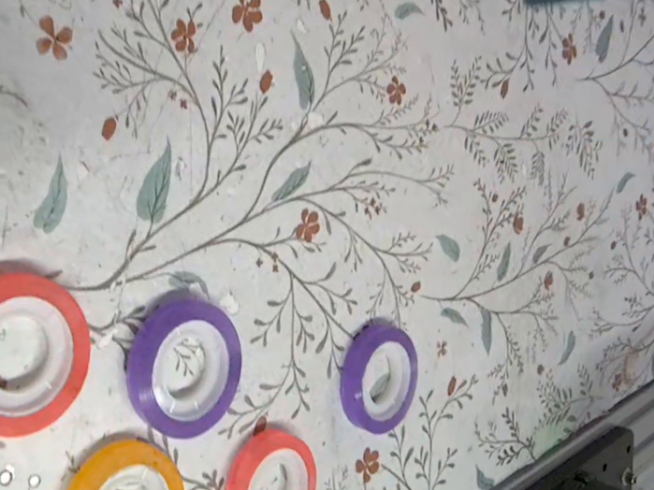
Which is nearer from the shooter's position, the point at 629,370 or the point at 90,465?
the point at 90,465

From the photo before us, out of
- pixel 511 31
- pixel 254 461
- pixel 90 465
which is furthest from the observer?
pixel 511 31

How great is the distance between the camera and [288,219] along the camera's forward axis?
0.292 meters

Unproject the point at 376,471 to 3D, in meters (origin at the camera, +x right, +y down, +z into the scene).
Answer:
(0.022, 0.115, 0.357)

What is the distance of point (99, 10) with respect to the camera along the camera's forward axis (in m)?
0.216

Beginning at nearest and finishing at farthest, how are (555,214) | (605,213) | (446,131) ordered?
(446,131) → (555,214) → (605,213)

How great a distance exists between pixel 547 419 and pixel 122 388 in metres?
0.342

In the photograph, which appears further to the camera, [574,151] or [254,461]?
[574,151]

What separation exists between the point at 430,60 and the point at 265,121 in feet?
0.384

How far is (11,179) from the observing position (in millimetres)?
196

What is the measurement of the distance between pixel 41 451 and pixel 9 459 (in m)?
0.012

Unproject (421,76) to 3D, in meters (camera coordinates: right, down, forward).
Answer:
(0.043, -0.081, 0.352)

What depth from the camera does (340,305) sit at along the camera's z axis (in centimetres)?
32.3

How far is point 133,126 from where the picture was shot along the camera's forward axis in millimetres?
230

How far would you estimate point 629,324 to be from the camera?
0.568 meters

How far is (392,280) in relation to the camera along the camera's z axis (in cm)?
35.1

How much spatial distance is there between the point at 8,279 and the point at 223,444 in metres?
0.125

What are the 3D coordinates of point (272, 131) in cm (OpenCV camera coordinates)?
(-2.6, -4.7, 28.1)

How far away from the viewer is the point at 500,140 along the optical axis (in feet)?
1.348

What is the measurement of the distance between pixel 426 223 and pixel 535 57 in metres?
0.131

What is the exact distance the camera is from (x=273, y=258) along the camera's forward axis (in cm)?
28.8

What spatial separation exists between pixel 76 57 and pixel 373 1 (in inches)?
6.30

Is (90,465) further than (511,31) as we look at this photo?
No
